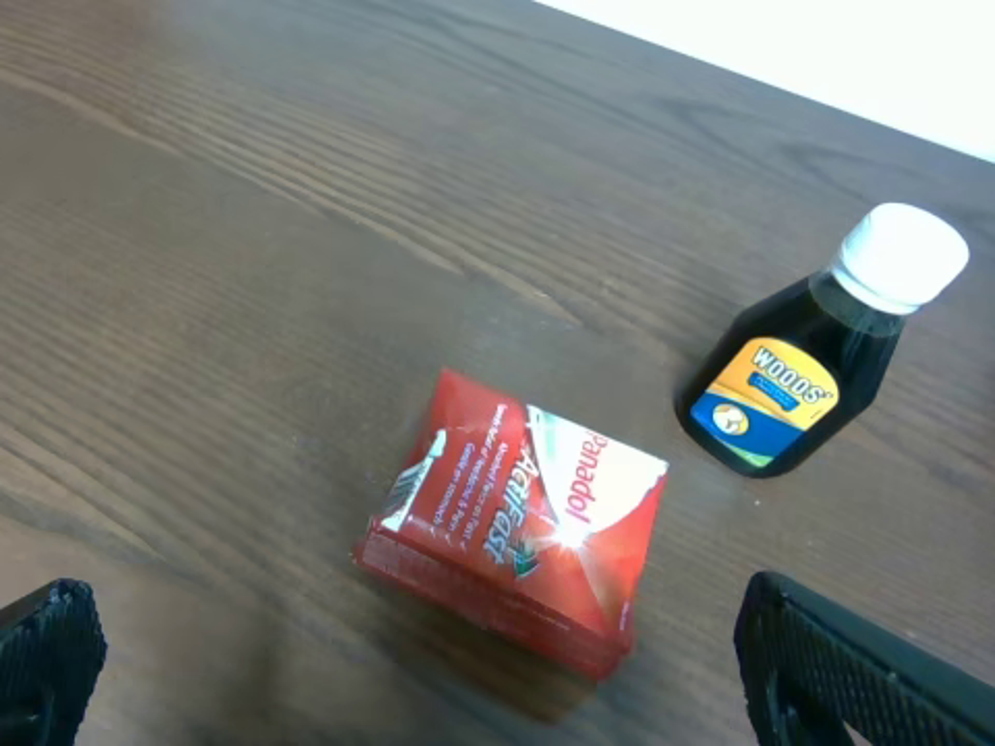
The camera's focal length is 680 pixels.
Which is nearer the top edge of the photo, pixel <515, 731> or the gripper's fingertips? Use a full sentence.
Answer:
The gripper's fingertips are closer to the top edge than pixel <515, 731>.
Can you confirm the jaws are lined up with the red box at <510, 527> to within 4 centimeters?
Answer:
No.
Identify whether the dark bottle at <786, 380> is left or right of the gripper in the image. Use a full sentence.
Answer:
Relative to the end effector, the dark bottle at <786, 380> falls on the right.
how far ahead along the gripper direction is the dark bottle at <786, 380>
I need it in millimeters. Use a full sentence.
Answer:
The axial distance from the jaws to the dark bottle at <786, 380> is 139 millimeters.
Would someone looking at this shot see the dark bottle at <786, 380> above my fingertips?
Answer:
Yes.
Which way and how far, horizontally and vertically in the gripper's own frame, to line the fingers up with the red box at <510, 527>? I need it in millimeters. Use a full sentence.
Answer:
Move the gripper 33 millimeters to the right and 59 millimeters down.
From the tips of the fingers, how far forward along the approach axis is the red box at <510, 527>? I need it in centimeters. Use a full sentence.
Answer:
Counting only the direction the gripper points, the red box at <510, 527> is ahead of the jaw tips by 9.2 centimeters.
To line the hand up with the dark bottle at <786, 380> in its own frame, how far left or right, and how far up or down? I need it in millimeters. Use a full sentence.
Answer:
Move the gripper 134 millimeters to the right and 33 millimeters down.
